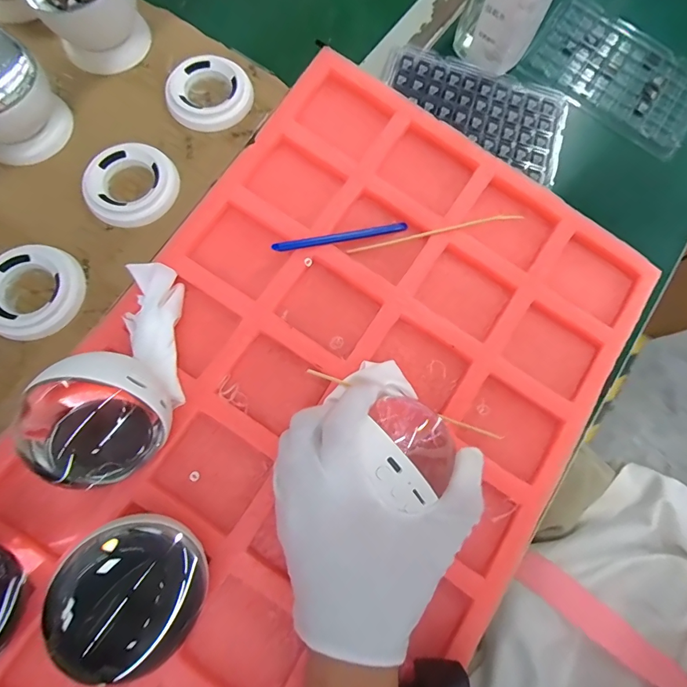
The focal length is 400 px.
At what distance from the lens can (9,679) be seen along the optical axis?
25.2 cm

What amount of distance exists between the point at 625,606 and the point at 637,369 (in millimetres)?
1056

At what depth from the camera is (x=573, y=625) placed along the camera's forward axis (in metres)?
0.334

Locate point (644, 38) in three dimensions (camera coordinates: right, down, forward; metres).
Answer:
(0.304, -0.308, 0.403)

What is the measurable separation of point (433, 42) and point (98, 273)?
14.79 inches

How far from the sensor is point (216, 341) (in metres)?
0.290

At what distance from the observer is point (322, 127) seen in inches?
12.50

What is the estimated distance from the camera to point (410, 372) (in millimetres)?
296

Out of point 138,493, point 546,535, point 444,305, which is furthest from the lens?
point 546,535

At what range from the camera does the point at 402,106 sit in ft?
1.048

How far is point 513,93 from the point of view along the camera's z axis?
0.375m

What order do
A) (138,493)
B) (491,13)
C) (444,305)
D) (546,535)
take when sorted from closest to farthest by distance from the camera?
(138,493) → (444,305) → (491,13) → (546,535)

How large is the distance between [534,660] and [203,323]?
1.272 feet

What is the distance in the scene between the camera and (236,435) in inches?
10.78

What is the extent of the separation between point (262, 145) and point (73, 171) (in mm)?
160

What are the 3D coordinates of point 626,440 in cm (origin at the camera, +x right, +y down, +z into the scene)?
(78.3, 27.0, 109.8)

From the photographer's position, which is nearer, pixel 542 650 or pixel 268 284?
pixel 268 284

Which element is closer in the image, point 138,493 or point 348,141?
point 138,493

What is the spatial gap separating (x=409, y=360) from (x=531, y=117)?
0.265 m

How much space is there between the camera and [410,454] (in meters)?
0.232

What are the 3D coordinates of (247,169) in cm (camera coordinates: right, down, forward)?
(-7.4, -13.4, 30.8)
